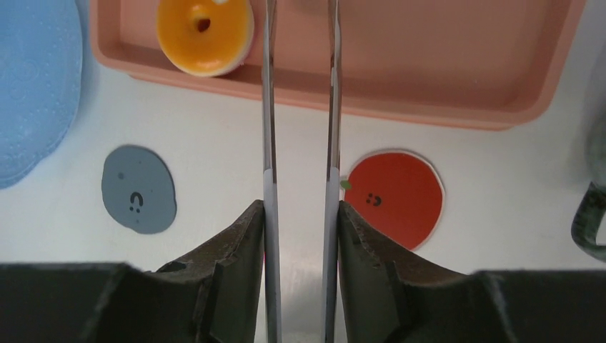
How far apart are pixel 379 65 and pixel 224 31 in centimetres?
11.1

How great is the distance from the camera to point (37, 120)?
0.305 meters

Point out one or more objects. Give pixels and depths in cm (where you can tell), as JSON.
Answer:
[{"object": "orange donut", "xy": [204, 32], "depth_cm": 20.8}, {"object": "dark green mug", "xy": [593, 208]}]

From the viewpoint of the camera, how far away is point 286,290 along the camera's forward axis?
282mm

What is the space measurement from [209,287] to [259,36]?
22.0cm

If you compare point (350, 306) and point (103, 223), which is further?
point (103, 223)

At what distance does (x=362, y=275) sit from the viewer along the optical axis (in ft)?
0.272

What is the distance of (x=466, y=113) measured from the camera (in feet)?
0.649

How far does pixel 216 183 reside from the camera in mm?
280

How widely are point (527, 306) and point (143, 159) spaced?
315mm

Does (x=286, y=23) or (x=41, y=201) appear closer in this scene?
(x=286, y=23)

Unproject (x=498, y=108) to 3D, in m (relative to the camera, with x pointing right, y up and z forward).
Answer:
(0.125, 0.041, 0.199)

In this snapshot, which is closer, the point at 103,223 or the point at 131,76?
the point at 131,76

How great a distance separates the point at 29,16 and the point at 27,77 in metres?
0.056

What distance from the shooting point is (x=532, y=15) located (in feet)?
0.650

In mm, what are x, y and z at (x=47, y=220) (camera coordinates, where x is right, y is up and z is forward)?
(-278, -53, 328)

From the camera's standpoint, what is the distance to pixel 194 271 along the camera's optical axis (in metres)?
0.069

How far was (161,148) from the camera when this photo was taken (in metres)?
0.287
